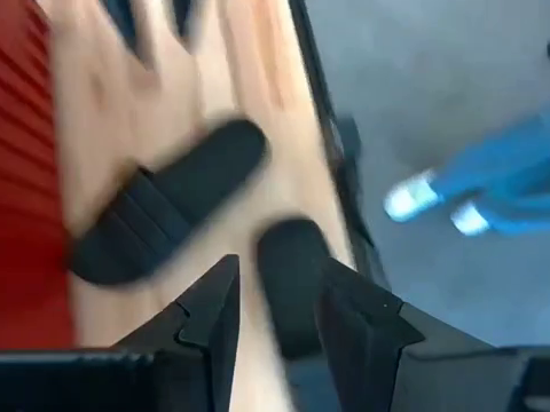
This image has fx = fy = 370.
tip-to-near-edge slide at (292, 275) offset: right by 1 inch, down by 6 inches, forward by 10 inches
